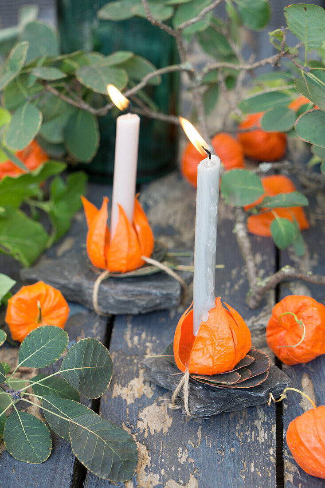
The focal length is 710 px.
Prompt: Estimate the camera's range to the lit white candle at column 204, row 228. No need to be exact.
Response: 37 cm.

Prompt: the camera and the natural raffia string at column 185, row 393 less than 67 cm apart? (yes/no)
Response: Yes.

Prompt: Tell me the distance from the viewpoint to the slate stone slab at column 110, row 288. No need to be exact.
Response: 46 cm.

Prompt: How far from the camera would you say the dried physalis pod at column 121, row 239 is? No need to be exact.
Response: 45 cm.

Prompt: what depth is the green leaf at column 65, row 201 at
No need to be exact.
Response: 56 cm.

